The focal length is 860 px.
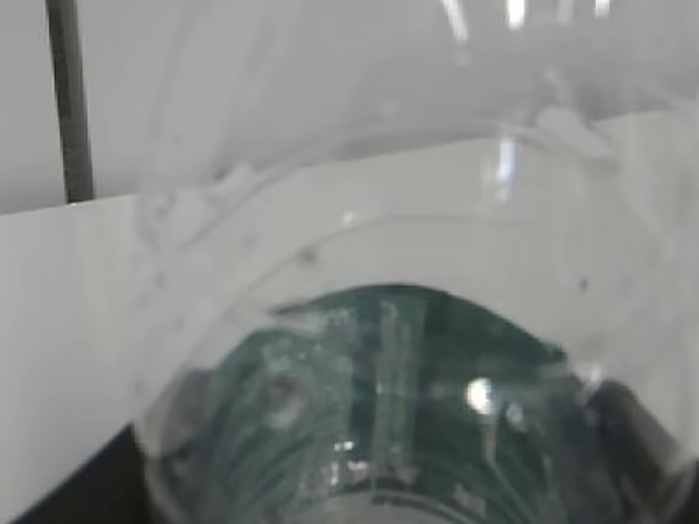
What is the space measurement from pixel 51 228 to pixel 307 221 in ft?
0.262

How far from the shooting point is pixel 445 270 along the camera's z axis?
0.275 meters

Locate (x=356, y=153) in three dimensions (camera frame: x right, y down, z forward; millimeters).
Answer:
(3, -42, 328)

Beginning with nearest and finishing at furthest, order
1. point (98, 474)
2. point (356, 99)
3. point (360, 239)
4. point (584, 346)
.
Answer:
point (98, 474) → point (584, 346) → point (360, 239) → point (356, 99)

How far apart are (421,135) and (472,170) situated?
2.7 centimetres

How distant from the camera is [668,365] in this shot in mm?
247

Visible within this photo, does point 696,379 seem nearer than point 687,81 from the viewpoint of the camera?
Yes

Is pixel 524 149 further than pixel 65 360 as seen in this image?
Yes

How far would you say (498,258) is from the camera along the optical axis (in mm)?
283

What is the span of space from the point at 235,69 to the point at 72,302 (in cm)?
9.5

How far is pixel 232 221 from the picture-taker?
286 mm

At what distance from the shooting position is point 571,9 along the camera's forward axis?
34.7cm

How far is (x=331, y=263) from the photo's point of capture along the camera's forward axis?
27.3 cm

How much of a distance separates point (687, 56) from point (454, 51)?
0.436ft

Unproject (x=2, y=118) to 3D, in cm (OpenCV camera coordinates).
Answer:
(-10.5, -4.4, 26.6)

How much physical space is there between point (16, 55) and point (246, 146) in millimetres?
82

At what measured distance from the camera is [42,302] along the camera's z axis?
244 millimetres

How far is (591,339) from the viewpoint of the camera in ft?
0.838

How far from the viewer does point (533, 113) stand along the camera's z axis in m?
0.358

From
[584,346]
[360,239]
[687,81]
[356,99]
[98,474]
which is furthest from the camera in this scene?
[687,81]

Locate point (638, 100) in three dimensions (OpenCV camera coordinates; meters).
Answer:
(0.130, -0.072, 0.379)

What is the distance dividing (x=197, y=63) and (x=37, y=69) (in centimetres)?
4.9

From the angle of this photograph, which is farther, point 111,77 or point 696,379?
point 111,77
